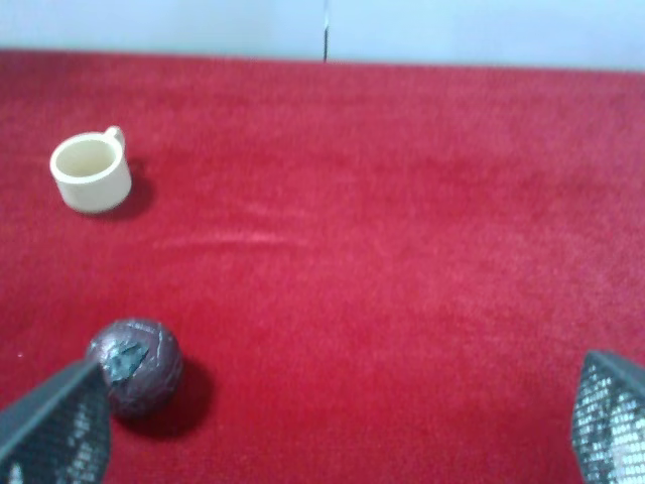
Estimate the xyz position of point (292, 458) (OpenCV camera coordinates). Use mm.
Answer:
(-20, 133, 380)

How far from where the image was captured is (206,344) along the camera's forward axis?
43.0 centimetres

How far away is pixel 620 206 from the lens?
52.9 cm

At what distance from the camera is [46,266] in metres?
0.47

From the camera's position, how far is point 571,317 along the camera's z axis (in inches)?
17.90

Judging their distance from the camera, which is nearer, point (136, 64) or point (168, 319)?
point (168, 319)

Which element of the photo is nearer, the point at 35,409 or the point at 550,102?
the point at 35,409

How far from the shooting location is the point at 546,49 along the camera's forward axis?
0.65 metres

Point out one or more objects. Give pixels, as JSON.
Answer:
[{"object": "dark ball", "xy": [135, 368]}]

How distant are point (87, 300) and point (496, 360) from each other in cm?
29.5

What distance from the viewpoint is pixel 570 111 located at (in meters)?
0.61

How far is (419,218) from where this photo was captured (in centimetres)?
51.2

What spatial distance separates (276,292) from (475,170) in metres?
0.22

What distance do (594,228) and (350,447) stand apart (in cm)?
27.9

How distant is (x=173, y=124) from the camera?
1.891 ft

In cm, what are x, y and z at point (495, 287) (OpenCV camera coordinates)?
(13.0, 3.5, 46.9)

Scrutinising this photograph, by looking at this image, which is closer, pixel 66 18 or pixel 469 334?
pixel 469 334

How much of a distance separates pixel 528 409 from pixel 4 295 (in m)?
0.38
